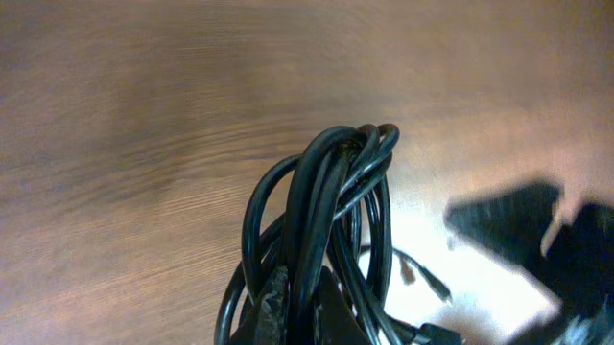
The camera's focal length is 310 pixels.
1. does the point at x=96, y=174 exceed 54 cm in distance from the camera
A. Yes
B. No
B
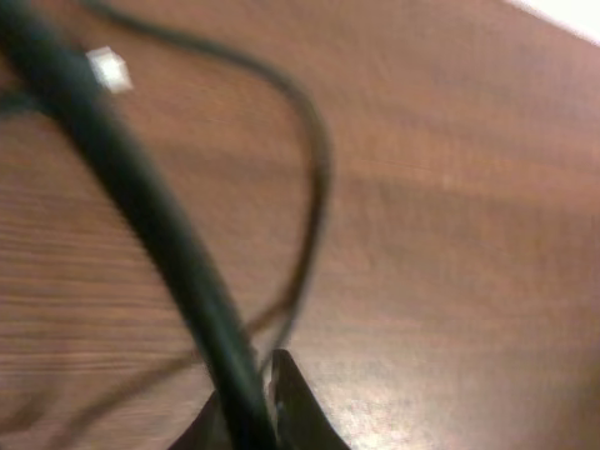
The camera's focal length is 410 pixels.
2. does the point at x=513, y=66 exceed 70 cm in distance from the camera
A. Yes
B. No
B
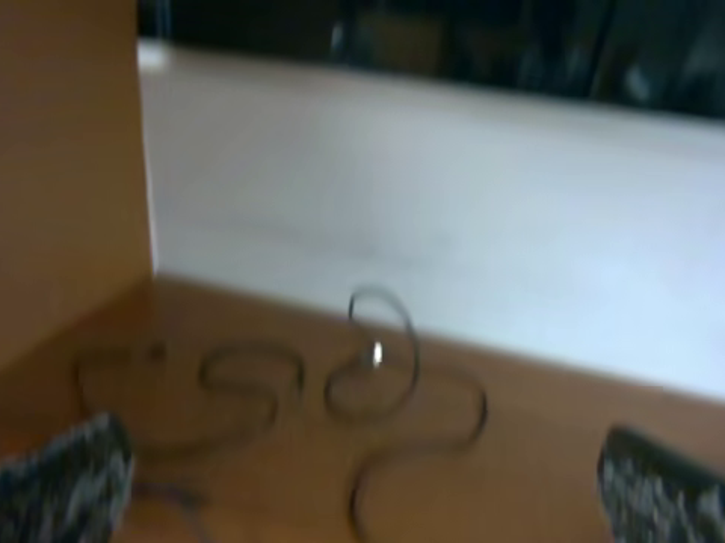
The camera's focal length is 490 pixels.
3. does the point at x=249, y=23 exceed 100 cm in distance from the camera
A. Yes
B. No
B
